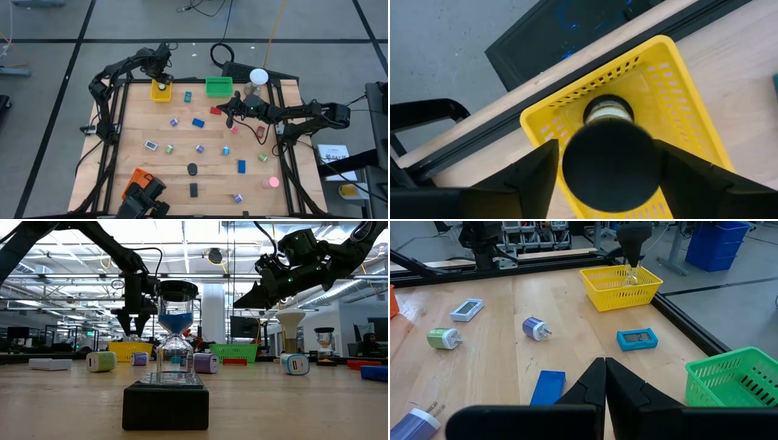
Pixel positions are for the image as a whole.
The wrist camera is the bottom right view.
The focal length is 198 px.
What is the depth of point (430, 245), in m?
3.14
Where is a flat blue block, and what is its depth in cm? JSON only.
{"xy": [548, 386], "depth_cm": 25.6}
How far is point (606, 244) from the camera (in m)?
3.32
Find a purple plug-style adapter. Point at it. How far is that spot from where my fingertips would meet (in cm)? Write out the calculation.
Where the fingertips would meet: at (604, 365), depth: about 10.9 cm
Purple plug-style adapter: at (534, 329), depth: about 33.0 cm
Ahead = object depth - fingertip depth = 33.0 - 10.9 = 22.1 cm
Right of the fingertips: about -9.6 cm
Down from the fingertips: about -2.2 cm
Distance = sqrt(ahead^2 + right^2 + down^2) = sqrt(22.1^2 + (-9.6)^2 + (-2.2)^2) = 24.2 cm
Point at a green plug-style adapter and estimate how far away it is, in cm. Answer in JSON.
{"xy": [443, 338], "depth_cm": 31.1}
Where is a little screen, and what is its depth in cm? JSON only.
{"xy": [638, 338], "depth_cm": 33.4}
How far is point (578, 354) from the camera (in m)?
0.32
